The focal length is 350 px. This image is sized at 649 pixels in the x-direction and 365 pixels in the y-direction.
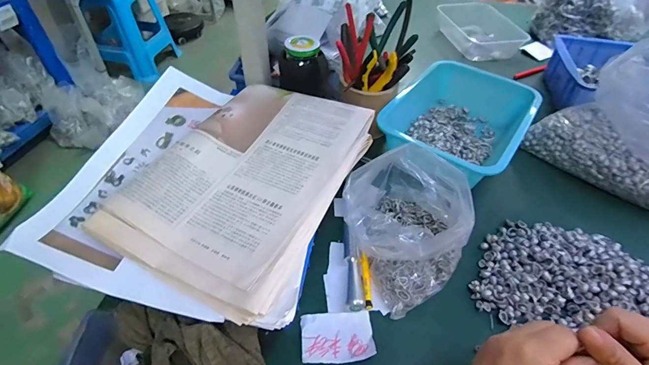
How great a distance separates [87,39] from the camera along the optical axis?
59.66 inches

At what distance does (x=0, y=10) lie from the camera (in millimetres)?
1313

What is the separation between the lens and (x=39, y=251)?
30.9 cm

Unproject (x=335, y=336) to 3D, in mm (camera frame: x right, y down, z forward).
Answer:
(12, 164, 374)

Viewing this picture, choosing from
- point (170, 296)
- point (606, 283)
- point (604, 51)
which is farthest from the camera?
point (604, 51)

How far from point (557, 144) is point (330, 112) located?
0.366 m

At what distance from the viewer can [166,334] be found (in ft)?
1.015

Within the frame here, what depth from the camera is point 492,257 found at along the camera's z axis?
1.453 ft

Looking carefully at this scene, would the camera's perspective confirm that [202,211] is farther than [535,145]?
No

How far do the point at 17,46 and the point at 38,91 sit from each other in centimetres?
33.5

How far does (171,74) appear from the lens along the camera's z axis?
48.2 centimetres

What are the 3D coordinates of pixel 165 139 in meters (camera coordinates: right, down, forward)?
(-0.192, -0.052, 0.425)

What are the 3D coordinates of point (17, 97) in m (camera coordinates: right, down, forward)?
(-1.289, -0.359, 1.479)

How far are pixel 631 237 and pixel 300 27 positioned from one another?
587mm

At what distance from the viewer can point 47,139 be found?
62.03 inches

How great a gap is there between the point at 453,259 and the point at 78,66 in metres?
1.833

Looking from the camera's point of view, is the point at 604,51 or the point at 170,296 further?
the point at 604,51

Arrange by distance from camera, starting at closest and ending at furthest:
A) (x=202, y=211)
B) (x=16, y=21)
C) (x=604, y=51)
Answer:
(x=202, y=211) → (x=604, y=51) → (x=16, y=21)

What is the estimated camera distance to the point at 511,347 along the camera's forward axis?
279mm

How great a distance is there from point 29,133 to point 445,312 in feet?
6.023

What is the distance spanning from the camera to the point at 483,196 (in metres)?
0.524

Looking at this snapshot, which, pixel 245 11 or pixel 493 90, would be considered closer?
pixel 245 11

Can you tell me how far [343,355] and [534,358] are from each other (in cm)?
17.4
